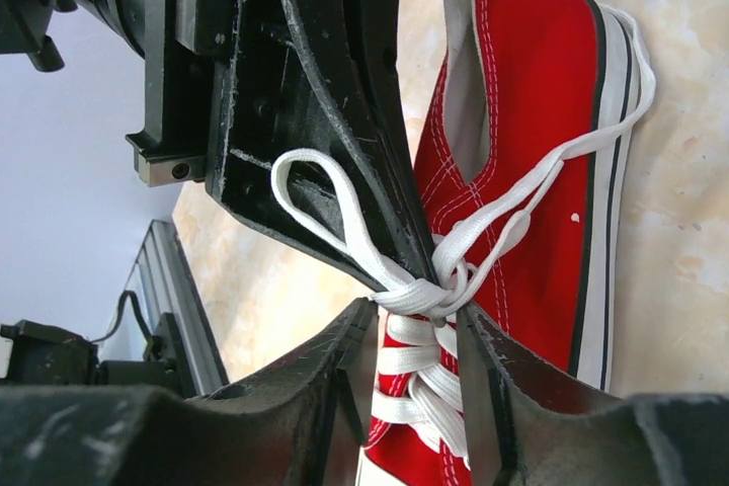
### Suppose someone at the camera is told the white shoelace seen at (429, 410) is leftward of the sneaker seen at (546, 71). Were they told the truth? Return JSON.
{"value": "yes"}

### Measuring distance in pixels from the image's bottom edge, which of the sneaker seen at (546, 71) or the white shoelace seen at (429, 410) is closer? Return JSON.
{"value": "the white shoelace"}

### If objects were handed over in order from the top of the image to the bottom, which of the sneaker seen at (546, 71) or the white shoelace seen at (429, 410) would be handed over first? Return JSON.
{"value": "the sneaker"}

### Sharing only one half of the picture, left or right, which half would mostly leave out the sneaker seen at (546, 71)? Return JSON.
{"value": "left"}

